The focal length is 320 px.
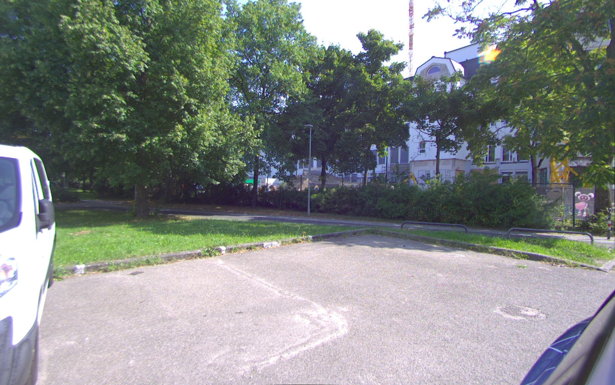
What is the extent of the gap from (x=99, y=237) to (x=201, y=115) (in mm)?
5076

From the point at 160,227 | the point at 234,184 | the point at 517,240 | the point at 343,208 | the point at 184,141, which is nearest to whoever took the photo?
the point at 517,240

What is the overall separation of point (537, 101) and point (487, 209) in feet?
14.3

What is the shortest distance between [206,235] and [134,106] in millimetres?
5182

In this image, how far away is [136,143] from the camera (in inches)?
442

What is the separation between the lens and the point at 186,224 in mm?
10573

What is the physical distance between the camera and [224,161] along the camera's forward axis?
42.5 feet

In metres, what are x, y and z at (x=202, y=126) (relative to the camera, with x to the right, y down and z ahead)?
(-3.36, -1.99, 10.58)

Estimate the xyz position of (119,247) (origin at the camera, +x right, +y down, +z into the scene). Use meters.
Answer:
(-3.73, 1.14, 6.44)

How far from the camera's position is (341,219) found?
47.7 feet

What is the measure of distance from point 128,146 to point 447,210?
41.0 feet

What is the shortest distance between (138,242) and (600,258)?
10.1 m

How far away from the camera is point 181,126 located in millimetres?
10307

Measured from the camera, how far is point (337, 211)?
17.5 meters

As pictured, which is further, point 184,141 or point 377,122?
point 377,122

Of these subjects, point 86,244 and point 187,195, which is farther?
point 187,195

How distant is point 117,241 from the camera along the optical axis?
740 centimetres

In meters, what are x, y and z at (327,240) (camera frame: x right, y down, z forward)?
(0.65, 1.33, 8.51)

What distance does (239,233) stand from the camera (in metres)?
8.64

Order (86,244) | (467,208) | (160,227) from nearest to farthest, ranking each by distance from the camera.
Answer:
(86,244)
(160,227)
(467,208)

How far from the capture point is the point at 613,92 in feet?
33.1

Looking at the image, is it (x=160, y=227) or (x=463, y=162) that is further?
(x=463, y=162)

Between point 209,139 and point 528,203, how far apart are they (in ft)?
41.1
